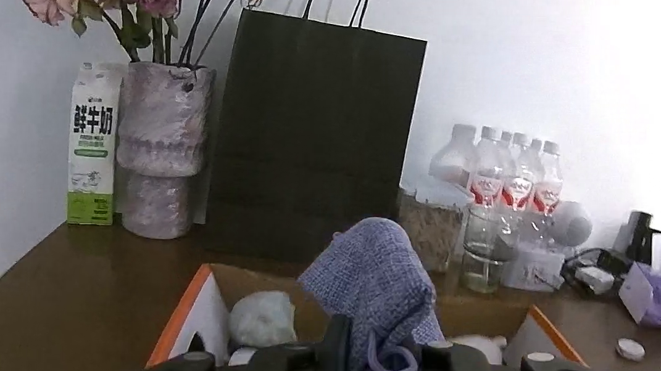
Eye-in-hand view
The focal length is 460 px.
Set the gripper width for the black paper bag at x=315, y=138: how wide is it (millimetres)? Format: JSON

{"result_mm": 257}

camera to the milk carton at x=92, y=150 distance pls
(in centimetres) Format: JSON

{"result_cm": 56.8}

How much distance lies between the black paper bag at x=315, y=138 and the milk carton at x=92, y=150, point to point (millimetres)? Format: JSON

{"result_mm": 323}

